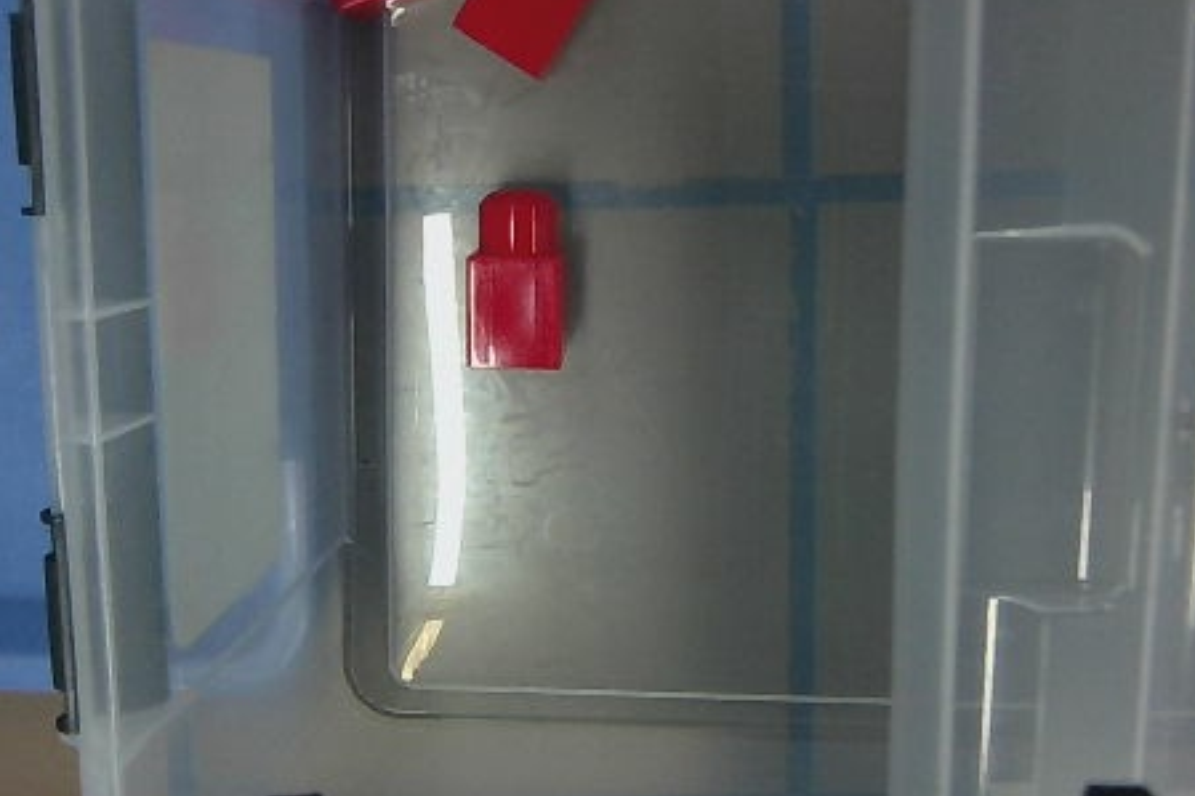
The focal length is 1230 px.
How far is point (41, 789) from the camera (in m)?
0.47
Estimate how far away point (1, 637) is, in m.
0.44
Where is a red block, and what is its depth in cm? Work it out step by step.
Position in the image: (514, 264)
Edge pixels: (514, 190), (514, 368)
Span in the image = 368 - 190 = 178 px
True span ~ 5.8 cm
Distance from the camera = focal length * true span / span in the image = 1230 * 5.8 / 178 = 40.1 cm
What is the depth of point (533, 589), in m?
0.46
